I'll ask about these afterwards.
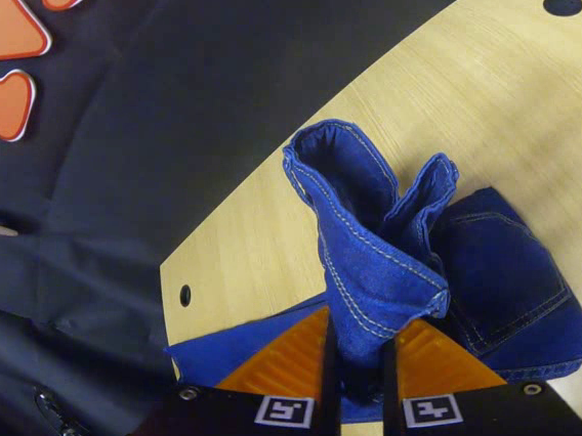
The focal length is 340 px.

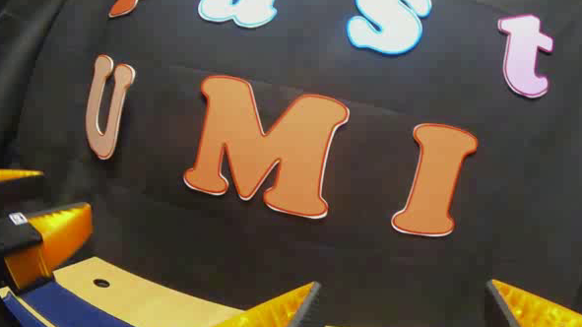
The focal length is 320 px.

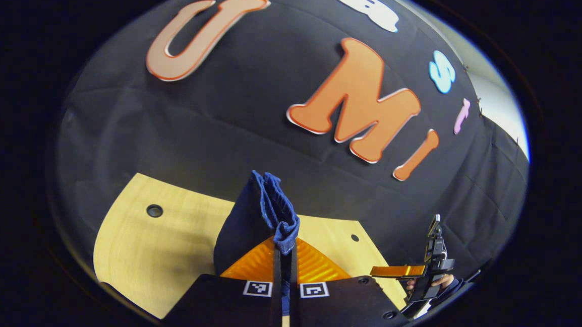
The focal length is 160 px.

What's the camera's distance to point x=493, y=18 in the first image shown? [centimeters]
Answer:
30.1 cm
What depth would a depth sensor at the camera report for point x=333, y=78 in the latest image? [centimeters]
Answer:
32.1 cm
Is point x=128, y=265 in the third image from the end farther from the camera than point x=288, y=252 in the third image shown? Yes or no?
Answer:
yes
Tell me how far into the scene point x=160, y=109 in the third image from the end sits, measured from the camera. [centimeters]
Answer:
38.0 cm
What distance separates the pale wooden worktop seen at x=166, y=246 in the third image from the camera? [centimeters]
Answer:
31.5 cm
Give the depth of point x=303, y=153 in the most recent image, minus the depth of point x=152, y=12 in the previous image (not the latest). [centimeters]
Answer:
-28.4 cm
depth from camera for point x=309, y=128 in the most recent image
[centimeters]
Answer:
40.3 cm
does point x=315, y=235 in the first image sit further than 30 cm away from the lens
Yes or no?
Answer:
yes
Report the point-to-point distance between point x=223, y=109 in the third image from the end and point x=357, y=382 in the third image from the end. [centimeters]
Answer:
40.4 cm
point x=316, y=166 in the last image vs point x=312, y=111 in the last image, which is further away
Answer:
point x=316, y=166 in the last image
